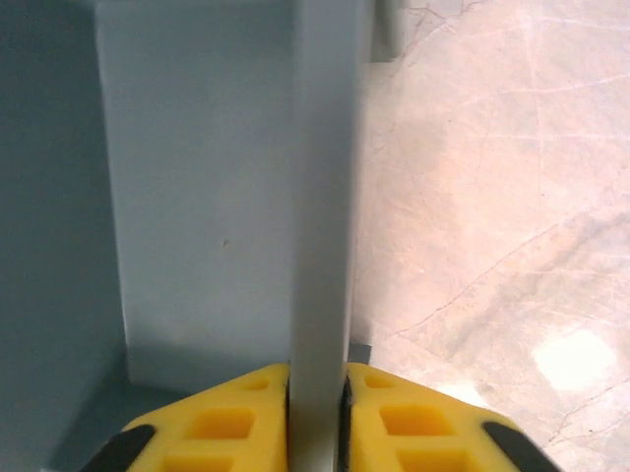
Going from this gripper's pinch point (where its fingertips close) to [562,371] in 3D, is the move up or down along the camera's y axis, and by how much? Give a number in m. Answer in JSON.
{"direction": "down", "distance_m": 0.026}

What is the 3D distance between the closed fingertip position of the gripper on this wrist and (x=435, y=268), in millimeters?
103

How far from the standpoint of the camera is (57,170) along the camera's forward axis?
0.17 metres

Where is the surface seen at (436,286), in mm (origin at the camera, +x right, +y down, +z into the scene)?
(58, 23, 178)

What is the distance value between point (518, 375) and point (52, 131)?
23.9 centimetres

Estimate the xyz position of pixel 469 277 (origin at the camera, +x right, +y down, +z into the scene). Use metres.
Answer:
(0.072, 0.018, 0.174)

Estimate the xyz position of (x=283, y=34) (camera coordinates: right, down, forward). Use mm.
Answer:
(-12, -89, 169)

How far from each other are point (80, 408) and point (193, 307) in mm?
72

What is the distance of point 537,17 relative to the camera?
0.480ft

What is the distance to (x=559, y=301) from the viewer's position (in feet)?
0.55

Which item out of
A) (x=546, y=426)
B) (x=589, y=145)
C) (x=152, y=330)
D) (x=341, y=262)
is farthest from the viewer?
(x=152, y=330)

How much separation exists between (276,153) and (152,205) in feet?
0.23

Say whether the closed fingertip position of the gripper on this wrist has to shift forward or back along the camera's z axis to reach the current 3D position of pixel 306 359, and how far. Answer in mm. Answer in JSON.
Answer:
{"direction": "back", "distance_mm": 22}

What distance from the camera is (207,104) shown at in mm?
182

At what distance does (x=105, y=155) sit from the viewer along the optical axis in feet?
0.65

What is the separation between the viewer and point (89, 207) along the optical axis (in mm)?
190

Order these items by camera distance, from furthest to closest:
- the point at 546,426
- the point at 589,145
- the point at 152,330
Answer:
the point at 152,330 > the point at 546,426 > the point at 589,145

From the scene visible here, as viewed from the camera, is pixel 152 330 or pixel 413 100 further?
pixel 152 330

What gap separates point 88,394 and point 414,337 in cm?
16.6

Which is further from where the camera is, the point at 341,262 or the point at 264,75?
the point at 264,75

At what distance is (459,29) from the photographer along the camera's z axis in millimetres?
153

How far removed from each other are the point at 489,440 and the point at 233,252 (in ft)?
0.50

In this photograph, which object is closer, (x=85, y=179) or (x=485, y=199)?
(x=485, y=199)

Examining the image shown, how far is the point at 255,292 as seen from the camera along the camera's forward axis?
0.638ft

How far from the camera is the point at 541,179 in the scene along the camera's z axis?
0.16 m

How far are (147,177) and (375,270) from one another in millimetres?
123

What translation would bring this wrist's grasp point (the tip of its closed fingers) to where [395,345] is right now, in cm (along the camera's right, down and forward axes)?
(4.0, 1.8, 9.7)
